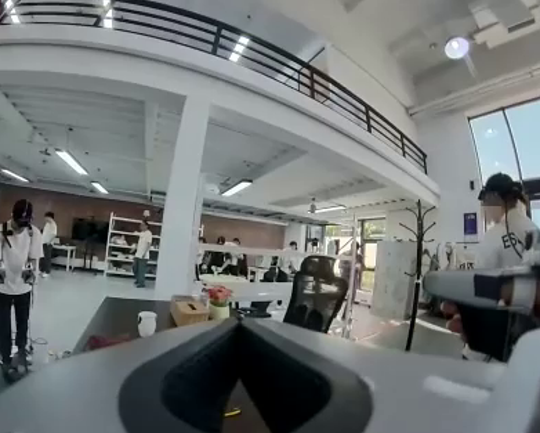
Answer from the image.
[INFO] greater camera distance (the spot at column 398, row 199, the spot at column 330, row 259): spot at column 398, row 199
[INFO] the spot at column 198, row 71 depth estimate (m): 1.48
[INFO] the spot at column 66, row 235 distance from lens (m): 3.75
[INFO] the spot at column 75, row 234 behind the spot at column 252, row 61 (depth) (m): 1.70
